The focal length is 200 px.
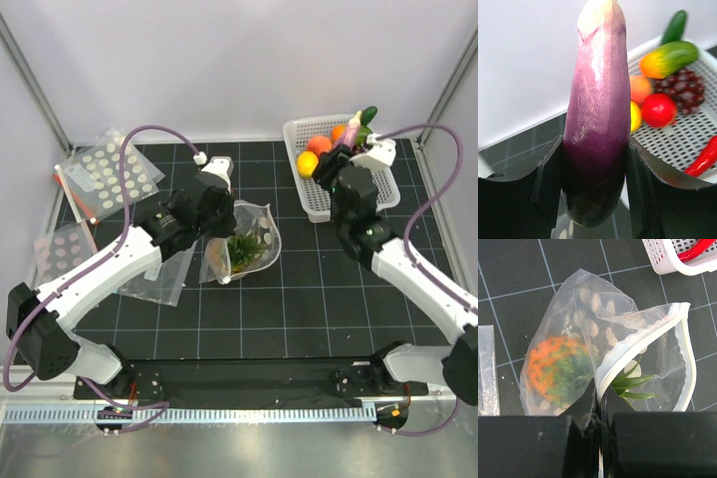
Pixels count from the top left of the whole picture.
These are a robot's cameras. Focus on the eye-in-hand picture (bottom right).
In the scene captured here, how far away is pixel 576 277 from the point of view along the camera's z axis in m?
0.349

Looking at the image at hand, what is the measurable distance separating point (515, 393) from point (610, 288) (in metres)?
0.251

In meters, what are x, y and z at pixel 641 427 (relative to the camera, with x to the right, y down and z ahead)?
(0.007, 0.012, 0.032)

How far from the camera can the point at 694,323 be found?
412 mm

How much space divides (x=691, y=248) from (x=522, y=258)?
322mm

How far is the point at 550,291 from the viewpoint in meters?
0.342

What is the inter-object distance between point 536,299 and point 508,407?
18.8 cm

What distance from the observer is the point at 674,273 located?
15.69 inches

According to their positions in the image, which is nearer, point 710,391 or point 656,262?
point 656,262

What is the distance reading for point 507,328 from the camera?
326 mm

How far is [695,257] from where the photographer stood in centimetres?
38.8

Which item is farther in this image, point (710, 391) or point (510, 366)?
point (710, 391)

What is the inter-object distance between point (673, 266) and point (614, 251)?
0.120 meters

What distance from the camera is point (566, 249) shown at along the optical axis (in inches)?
13.69

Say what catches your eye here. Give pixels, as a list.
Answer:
- zipper (687, 354)
- pineapple (557, 371)
- dotted bag (644, 348)

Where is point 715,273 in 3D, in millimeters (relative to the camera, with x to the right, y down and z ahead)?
(263, -189, 423)

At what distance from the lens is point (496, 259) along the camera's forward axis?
1.056 feet

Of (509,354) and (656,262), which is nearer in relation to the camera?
(509,354)
